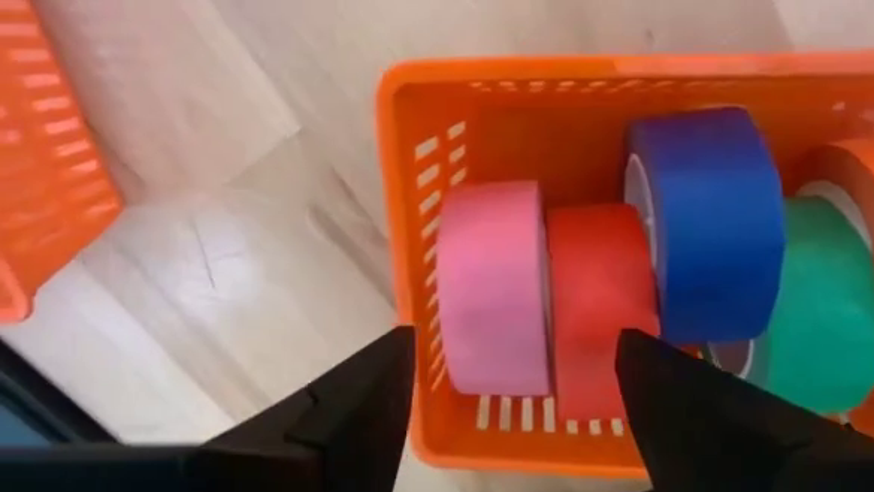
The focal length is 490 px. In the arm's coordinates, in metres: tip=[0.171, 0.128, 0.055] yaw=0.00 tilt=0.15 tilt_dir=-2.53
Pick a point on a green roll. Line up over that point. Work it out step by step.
Green roll: pixel (829, 305)
Where the gripper would land: (523, 352)
Gap right in the image ≈ 0.065 m
Gap up in the image ≈ 0.013 m
Image right, in the arm's axes = (cos(yaw), sin(yaw)) = (cos(0.00), sin(0.00)) = (1.000, 0.000)
Image up, in the arm's axes = (-sin(yaw), cos(yaw)) = (0.000, 1.000)
Move = gap right × image right + gap up × image up = 0.065 × (1.000, 0.000) + 0.013 × (0.000, 1.000) = (0.065, 0.013) m
Goal = tip + move = (0.171, 0.128) + (0.065, 0.013) = (0.236, 0.141) m
Length of the move = √(0.065² + 0.013²) = 0.066 m
Lined up before the move (within 0.02 m)? 0.066 ≥ 0.02, so no
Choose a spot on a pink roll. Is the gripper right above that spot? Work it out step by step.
Pink roll: pixel (489, 284)
Where the gripper would land: (523, 352)
Gap right in the image ≈ -0.008 m
Gap up in the image ≈ 0.016 m
Image right, in the arm's axes = (cos(yaw), sin(yaw)) = (cos(0.00), sin(0.00)) = (1.000, 0.000)
Image up, in the arm's axes = (-sin(yaw), cos(yaw)) = (0.000, 1.000)
Move = gap right × image right + gap up × image up = -0.008 × (1.000, 0.000) + 0.016 × (0.000, 1.000) = (-0.008, 0.016) m
Goal = tip + move = (0.171, 0.128) + (-0.008, 0.016) = (0.163, 0.144) m
Length of the move = √((-0.008)² + 0.016²) = 0.018 m
Lined up (within 0.02 m)? 0.018 < 0.02, so yes
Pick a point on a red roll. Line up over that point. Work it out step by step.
Red roll: pixel (596, 305)
Where the gripper would land: (523, 352)
Gap right in the image ≈ 0.016 m
Gap up in the image ≈ 0.010 m
Image right, in the arm's axes = (cos(yaw), sin(yaw)) = (cos(0.00), sin(0.00)) = (1.000, 0.000)
Image up, in the arm's axes = (-sin(yaw), cos(yaw)) = (0.000, 1.000)
Move = gap right × image right + gap up × image up = 0.016 × (1.000, 0.000) + 0.010 × (0.000, 1.000) = (0.016, 0.010) m
Goal = tip + move = (0.171, 0.128) + (0.016, 0.010) = (0.187, 0.138) m
Length of the move = √(0.016² + 0.010²) = 0.019 m
Lined up before the move (within 0.02 m)? 0.019 < 0.02, so yes
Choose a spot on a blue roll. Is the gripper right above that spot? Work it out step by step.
Blue roll: pixel (705, 217)
Where the gripper would land: (523, 352)
Gap right in the image ≈ 0.036 m
Gap up in the image ≈ 0.031 m
Image right, in the arm's axes = (cos(yaw), sin(yaw)) = (cos(0.00), sin(0.00)) = (1.000, 0.000)
Image up, in the arm's axes = (-sin(yaw), cos(yaw)) = (0.000, 1.000)
Move = gap right × image right + gap up × image up = 0.036 × (1.000, 0.000) + 0.031 × (0.000, 1.000) = (0.036, 0.031) m
Goal = tip + move = (0.171, 0.128) + (0.036, 0.031) = (0.207, 0.159) m
Length of the move = √(0.036² + 0.031²) = 0.048 m
Lined up (within 0.02 m)? 0.048 ≥ 0.02, so no
